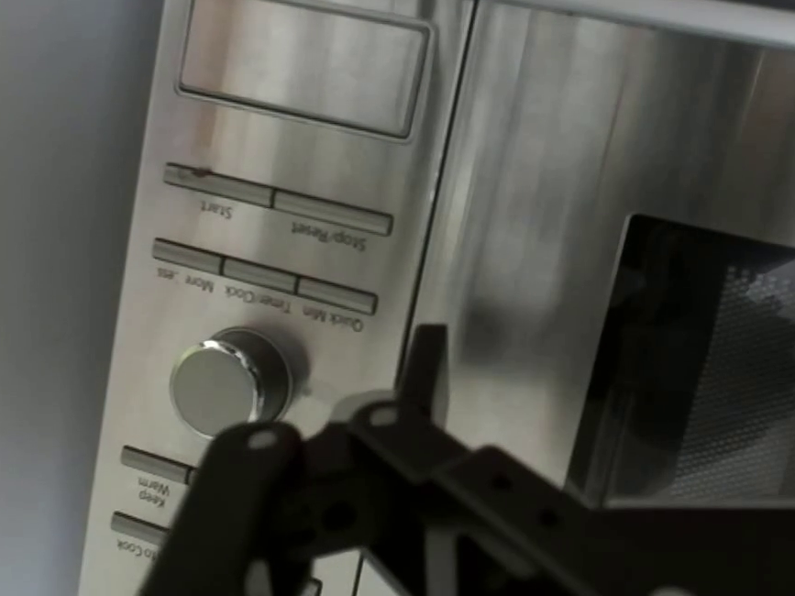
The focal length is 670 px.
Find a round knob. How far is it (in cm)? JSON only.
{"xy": [229, 377], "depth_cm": 17.7}
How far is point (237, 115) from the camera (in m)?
0.18
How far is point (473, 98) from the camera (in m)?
0.17
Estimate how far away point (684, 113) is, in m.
0.16
